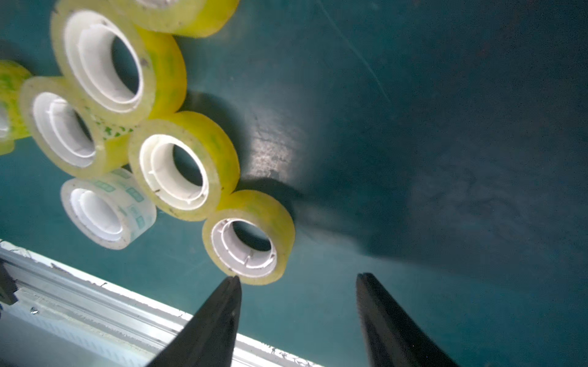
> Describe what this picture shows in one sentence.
Several rolls of clear and yellowish tape sit on a dark green surface, with two dark gripper fingers reaching in from the bottom edge.
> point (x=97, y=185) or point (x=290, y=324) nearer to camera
Pretty sure it's point (x=97, y=185).
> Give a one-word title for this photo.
Tape
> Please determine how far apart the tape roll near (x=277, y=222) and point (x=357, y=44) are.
Straight line: 0.08 meters.
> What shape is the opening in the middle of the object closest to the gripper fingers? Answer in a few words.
Round, like a circle
